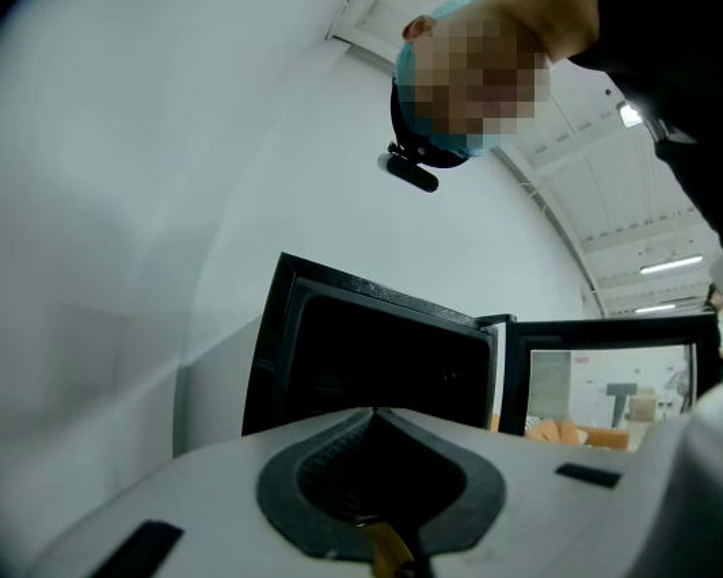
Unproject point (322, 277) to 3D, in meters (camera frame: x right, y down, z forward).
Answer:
(-0.040, -0.012, 0.205)

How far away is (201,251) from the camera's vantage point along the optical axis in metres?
0.437

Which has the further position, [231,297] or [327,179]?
[327,179]

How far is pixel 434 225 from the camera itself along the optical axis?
31.23 inches

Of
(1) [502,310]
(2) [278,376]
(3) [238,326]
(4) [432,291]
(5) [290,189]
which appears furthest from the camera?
(1) [502,310]

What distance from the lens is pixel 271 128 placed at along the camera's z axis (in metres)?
0.576

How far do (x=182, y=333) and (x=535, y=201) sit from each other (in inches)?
103.33

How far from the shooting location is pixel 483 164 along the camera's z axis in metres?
1.178

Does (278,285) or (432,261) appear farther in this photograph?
(432,261)

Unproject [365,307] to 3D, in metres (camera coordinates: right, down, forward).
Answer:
(0.004, 0.020, 0.220)

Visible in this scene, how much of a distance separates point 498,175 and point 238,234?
1695 millimetres

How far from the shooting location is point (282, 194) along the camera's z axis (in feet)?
1.821

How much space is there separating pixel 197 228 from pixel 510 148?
220.4 cm

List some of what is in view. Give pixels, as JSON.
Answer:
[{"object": "open door", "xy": [611, 383]}, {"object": "fridge", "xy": [369, 362]}]

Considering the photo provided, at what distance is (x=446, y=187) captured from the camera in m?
0.898

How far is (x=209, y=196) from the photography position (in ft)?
1.514

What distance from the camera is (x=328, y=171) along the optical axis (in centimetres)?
63.4

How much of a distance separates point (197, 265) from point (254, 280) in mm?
149
